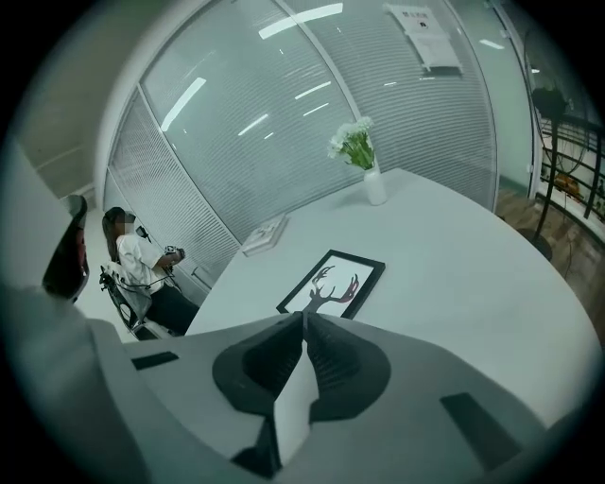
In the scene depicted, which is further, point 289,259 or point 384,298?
point 289,259

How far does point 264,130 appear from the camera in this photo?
2.078ft

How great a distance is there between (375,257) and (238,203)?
2.910ft

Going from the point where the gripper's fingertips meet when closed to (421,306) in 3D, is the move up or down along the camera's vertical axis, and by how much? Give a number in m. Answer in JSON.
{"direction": "down", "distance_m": 0.046}

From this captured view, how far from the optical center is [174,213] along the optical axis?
3.130ft

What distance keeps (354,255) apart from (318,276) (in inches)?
3.83

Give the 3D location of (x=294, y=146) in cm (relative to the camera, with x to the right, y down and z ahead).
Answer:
(-5.0, -50.6, 67.1)

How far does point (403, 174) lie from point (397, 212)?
1.113 feet

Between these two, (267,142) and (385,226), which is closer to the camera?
(385,226)

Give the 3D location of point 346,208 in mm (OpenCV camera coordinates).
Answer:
(168, -132, 545)

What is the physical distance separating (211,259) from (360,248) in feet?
4.396

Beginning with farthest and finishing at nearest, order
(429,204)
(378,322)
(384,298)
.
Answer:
(429,204)
(384,298)
(378,322)

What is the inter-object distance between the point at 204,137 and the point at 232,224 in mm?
610

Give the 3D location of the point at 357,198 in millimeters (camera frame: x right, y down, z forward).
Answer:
(227, -185, 568)

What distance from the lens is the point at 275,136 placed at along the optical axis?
0.649 meters

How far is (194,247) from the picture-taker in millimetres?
1142

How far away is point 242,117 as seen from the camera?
0.591 meters

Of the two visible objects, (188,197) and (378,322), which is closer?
(378,322)

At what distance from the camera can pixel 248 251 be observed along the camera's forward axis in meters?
0.628

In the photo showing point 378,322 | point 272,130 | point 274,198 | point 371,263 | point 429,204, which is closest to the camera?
point 378,322

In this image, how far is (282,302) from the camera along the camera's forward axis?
30.9 cm

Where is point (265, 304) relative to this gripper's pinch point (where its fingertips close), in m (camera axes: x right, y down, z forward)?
(-0.092, 0.108, 0.234)

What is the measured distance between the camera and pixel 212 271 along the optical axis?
130.4 centimetres

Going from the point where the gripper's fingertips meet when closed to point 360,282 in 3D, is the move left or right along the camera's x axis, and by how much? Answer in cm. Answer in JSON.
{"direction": "right", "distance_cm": 11.4}

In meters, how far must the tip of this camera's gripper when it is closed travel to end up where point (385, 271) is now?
0.221

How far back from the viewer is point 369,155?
366 millimetres

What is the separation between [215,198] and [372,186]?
0.962 m
